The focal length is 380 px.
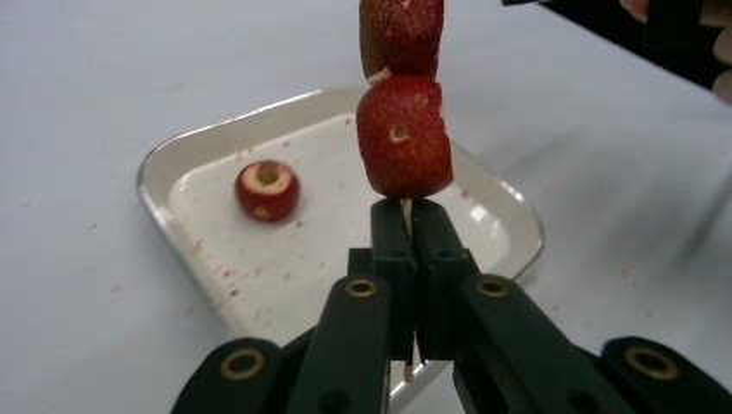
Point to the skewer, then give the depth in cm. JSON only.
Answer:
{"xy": [406, 206], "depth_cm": 9.3}

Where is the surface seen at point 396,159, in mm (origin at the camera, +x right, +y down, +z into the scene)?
(7, -11, 85)

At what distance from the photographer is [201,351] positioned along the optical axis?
0.14 m

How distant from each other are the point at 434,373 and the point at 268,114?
15.3 centimetres

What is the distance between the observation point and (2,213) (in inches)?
6.29

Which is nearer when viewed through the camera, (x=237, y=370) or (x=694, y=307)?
(x=237, y=370)

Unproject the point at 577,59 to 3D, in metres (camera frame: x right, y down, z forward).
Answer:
(0.207, -0.145, 0.365)

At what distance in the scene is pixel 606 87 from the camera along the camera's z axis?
0.34m

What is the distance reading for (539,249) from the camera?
0.17 m

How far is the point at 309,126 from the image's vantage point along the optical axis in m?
0.23

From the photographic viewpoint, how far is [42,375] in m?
0.12

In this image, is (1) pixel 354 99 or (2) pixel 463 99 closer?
(1) pixel 354 99

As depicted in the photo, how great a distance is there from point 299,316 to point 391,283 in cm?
8.3

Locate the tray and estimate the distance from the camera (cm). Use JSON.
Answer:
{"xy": [208, 250], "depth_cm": 16.1}

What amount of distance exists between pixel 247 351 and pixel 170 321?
10.2cm

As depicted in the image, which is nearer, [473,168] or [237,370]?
[237,370]

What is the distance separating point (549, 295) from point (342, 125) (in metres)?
0.15

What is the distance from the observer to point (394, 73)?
3.58 inches

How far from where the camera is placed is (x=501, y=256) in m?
0.19
